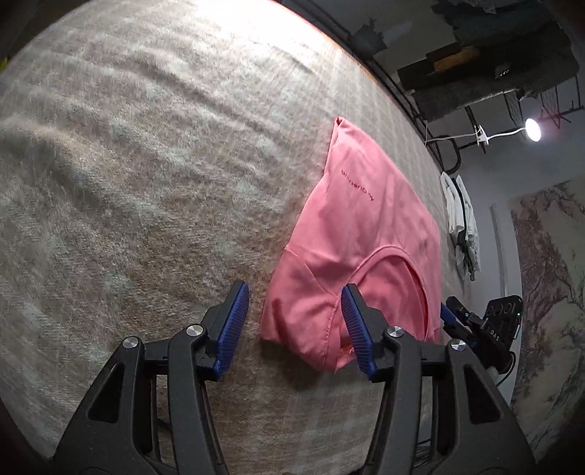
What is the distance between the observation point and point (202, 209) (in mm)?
120

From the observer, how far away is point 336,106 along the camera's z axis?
234mm

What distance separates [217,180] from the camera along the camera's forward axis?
0.421ft

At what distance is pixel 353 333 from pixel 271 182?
10.9cm

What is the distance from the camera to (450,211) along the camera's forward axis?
1.519 feet

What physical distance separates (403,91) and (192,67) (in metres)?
1.236

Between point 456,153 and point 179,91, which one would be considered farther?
point 456,153

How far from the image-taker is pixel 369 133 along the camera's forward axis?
271 millimetres

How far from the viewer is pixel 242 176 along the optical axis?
0.140m

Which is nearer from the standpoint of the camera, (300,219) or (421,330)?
(300,219)

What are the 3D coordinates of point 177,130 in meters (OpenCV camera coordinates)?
(-0.073, -0.064, 0.117)

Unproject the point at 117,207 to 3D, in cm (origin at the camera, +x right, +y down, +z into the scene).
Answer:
(-9.0, -1.3, 8.9)

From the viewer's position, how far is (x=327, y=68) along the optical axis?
0.254 m

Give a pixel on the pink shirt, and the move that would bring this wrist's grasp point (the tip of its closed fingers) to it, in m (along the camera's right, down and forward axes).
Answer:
(360, 249), offset (0.054, -0.022, 0.045)

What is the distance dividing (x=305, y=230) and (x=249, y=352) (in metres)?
0.087

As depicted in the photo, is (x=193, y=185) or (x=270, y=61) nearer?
(x=193, y=185)

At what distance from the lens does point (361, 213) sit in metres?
0.183

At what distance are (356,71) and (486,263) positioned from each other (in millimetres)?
1302
